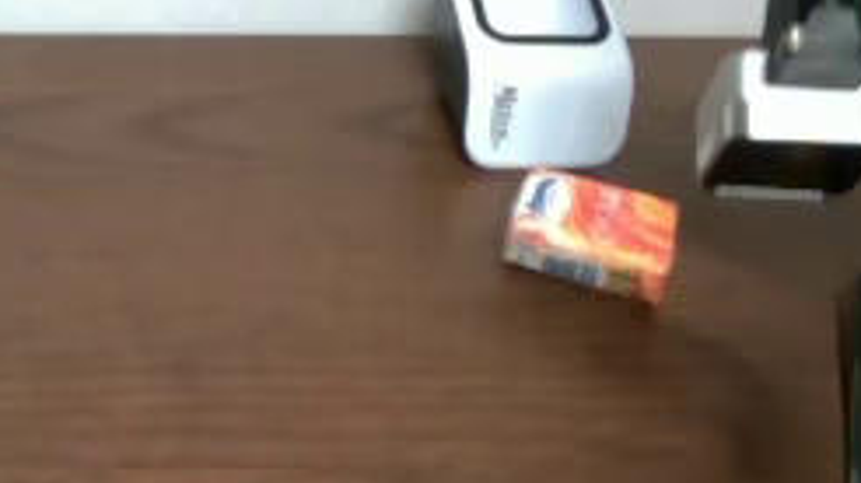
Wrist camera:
Question: To slide the small orange packet at (589, 232) toward the centre of the photo, which side of it should you push on, left or right?
Answer: right

Question: Should the camera pan right to bring the small orange packet at (589, 232) to the centre of the shot?
Answer: yes

